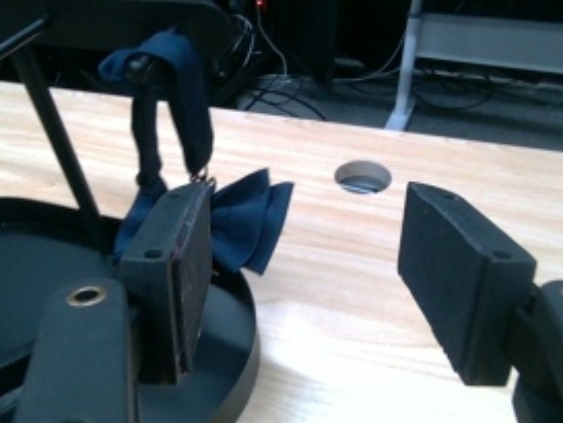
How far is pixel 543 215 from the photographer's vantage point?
35.1 centimetres

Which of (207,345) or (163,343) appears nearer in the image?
(163,343)

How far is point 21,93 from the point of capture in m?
0.573

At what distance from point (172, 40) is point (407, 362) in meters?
0.213

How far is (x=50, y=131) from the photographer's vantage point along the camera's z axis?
261 millimetres

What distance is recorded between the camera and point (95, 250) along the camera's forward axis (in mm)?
340

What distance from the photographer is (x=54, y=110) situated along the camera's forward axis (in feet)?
0.841

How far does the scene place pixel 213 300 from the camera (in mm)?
300

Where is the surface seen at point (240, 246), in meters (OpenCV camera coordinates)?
(-0.022, 0.018, 0.235)

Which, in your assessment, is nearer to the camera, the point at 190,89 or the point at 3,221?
the point at 190,89

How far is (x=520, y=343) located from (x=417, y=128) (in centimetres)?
165.8

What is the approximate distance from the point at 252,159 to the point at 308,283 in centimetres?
15.9

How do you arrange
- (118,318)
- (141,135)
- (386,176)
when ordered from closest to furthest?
(118,318)
(141,135)
(386,176)

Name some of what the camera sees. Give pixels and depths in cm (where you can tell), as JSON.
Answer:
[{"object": "crossbar", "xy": [17, 17], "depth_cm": 20.8}, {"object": "bow tie", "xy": [240, 217]}]

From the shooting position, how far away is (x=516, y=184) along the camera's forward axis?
0.381 m

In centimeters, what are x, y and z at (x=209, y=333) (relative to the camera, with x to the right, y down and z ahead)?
(-4.5, 7.6, 28.1)

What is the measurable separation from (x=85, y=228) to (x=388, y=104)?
5.284ft

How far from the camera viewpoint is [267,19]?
1.862 metres
